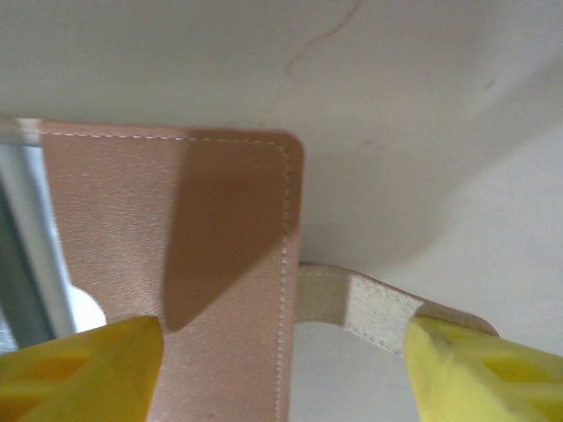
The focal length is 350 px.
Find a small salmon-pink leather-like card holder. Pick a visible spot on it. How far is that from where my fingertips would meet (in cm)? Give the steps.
Where the fingertips would meet: at (284, 334), depth ≈ 9.4 cm
Small salmon-pink leather-like card holder: at (177, 219), depth ≈ 8.4 cm
Ahead = object depth − fingertip depth = 8.4 − 9.4 = -1.0 cm
Right of the fingertips ≈ -2.6 cm
Down from the fingertips ≈ -3.2 cm
Total distance = √(ahead² + right² + down²) = √((-1.0)² + (-2.6)² + (-3.2)²) = 4.2 cm
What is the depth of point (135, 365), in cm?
7.8
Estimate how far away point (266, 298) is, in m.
0.093
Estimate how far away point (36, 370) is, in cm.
6.8
